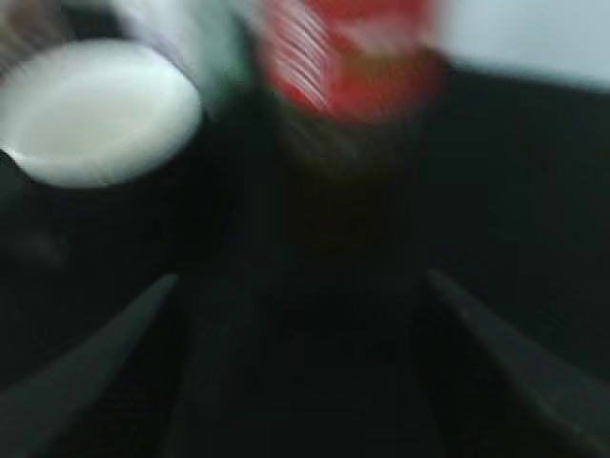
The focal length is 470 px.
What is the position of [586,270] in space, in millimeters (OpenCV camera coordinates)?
(170, 36, 288)

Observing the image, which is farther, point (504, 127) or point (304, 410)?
point (504, 127)

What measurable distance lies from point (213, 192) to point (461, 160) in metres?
0.186

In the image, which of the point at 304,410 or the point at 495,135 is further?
the point at 495,135

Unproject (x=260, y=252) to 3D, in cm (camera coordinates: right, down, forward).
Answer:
(-3.1, 2.8, 31.6)

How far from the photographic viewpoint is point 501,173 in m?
0.338

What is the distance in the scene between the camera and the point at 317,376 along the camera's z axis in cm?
26.4

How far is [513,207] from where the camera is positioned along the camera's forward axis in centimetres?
31.9

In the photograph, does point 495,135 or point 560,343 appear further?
point 495,135

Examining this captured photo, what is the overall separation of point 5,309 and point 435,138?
0.322 m

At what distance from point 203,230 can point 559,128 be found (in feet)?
0.910

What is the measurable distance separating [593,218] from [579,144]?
6.7cm

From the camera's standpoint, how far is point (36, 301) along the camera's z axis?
305 mm

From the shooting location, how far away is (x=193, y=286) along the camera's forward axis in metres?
0.305

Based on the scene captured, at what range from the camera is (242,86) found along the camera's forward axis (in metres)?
0.421

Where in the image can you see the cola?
(351, 85)

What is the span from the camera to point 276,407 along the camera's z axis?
256 mm

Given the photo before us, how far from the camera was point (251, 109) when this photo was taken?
402mm
